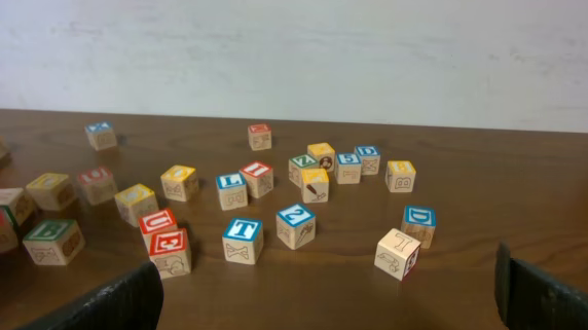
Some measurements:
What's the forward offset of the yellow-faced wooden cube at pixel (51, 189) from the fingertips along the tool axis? roughly 24.3 cm
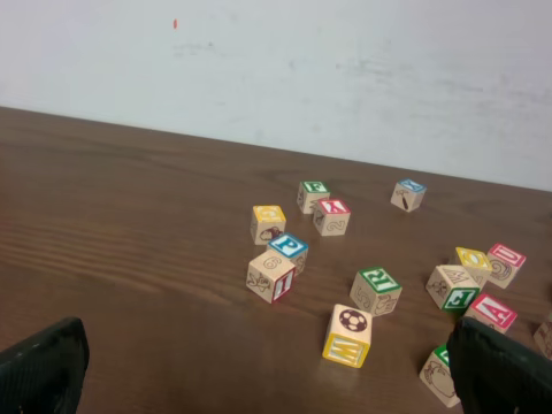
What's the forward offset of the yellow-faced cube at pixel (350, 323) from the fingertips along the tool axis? roughly 14.1 cm
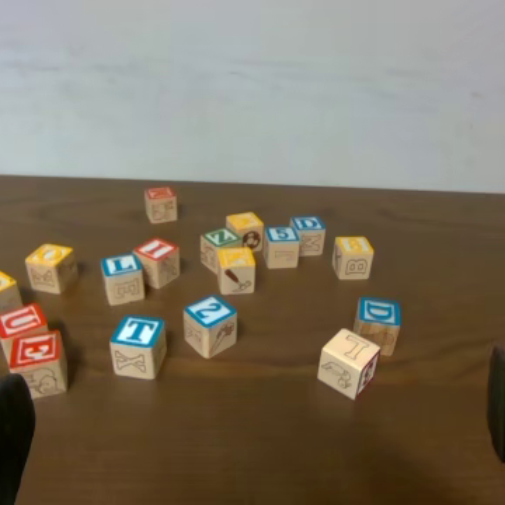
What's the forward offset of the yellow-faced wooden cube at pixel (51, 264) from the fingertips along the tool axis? roughly 26.8 cm
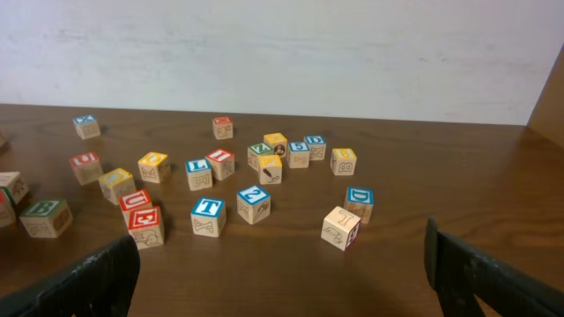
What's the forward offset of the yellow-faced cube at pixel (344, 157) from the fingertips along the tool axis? roughly 31.5 cm
